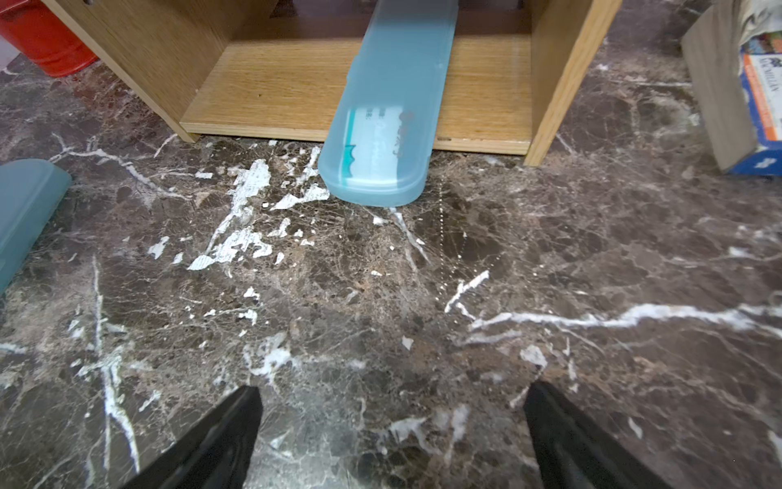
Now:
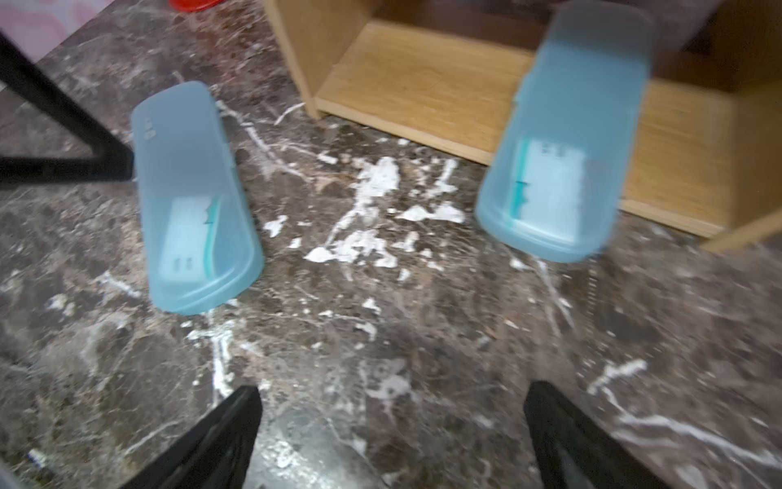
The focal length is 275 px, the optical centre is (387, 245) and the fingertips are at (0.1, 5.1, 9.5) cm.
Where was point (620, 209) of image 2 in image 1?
[457, 150]
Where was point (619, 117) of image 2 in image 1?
[429, 72]
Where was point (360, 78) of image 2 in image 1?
[221, 95]
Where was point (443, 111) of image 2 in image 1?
[295, 106]
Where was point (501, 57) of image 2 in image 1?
[344, 48]
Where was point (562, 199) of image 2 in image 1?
[384, 150]
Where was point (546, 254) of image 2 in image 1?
[379, 201]
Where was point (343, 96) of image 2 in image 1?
[205, 115]
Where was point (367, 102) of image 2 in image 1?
[228, 114]
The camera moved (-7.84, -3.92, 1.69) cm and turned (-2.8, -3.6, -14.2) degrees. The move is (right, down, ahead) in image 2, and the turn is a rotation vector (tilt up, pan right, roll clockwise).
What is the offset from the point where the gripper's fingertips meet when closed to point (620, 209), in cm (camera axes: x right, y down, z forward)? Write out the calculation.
Match in image 1: (457, 150)
Lens distortion: small
With the camera's turn undone = (457, 150) rotated by (2.8, 3.6, 14.2) degrees = (501, 156)
Disparity in x = 501 - 620 = -119 px
Pixels from centre = 501 - 387 = 114 px
Depth = (focal length * move right - pixels from centre * move ahead) / disparity = (275 * (-7.84) - 114 * 1.69) / (-119) = (-2156 - 192.66) / (-119) = -2348.66 / (-119) = 19.7 cm
Right of the camera: about 16.8 cm
Down from the camera: about -2.4 cm
From the fingertips = (right, down, depth) - fingertips = (16.8, -2.4, 19.7) - (0.1, 5.1, 9.5) = (16.7, -7.5, 10.2) cm
Between the fingers? no
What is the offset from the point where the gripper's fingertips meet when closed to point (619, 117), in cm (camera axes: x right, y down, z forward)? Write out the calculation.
Match in image 1: (429, 72)
Lens distortion: small
With the camera's turn undone = (429, 72) rotated by (2.8, 3.6, 14.2) degrees = (494, 68)
Disparity in x = 494 - 619 = -125 px
Pixels from centre = 494 - 387 = 107 px
Depth = (focal length * move right - pixels from centre * move ahead) / disparity = (275 * (-7.84) - 107 * 1.69) / (-125) = (-2156 - 180.83) / (-125) = -2336.83 / (-125) = 18.7 cm
Right of the camera: about 15.9 cm
Down from the camera: about -8.2 cm
From the fingertips = (right, down, depth) - fingertips = (15.9, -8.2, 18.7) - (0.1, 5.1, 9.5) = (15.8, -13.3, 9.2) cm
Between the fingers? no
